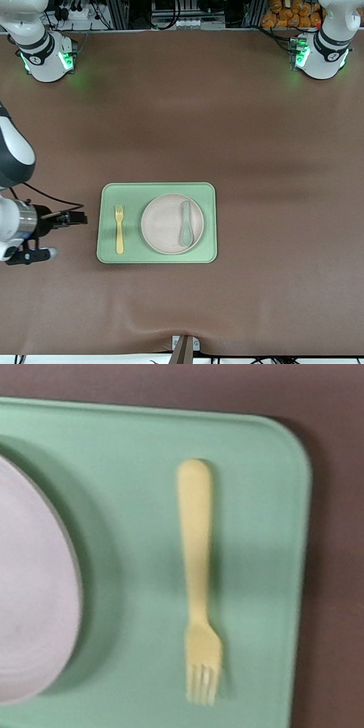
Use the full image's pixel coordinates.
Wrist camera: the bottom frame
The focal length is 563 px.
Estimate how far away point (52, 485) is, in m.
0.375
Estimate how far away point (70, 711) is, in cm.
42.3
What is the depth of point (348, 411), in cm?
30.7
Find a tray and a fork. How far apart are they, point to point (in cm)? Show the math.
Tray: pixel (260, 647), depth ≈ 35.9 cm
Fork: pixel (198, 574), depth ≈ 35.7 cm
Gap across the image ≈ 6.1 cm
Depth gap = 35.9 - 35.7 = 0.2 cm
Total distance = √(gap across the image² + depth gap²) = √(6.1² + 0.2²) = 6.1 cm
